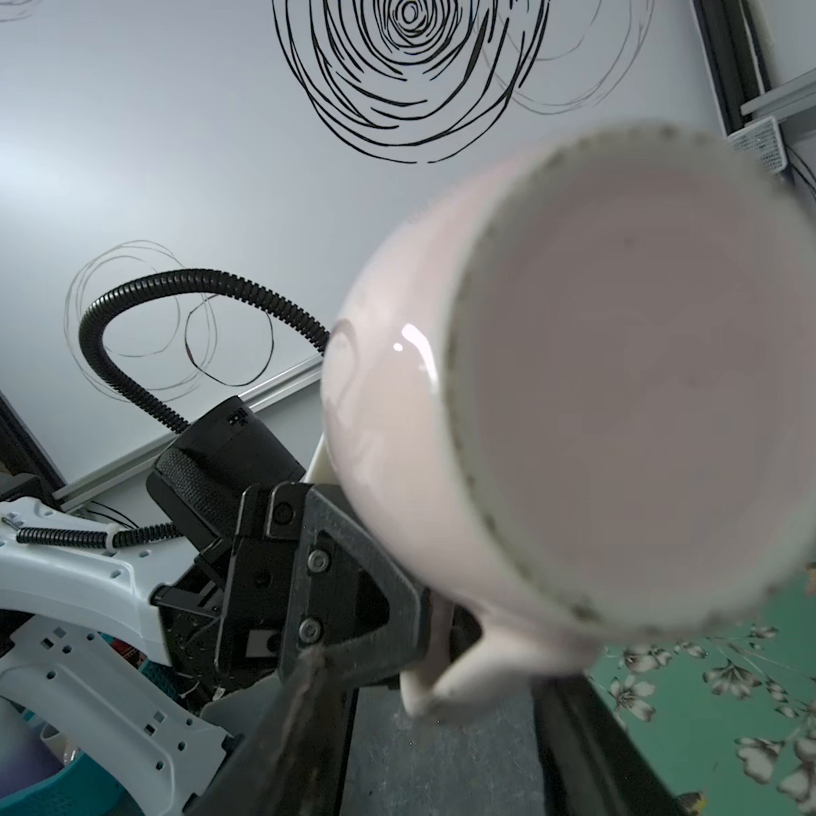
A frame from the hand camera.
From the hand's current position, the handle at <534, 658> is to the right.
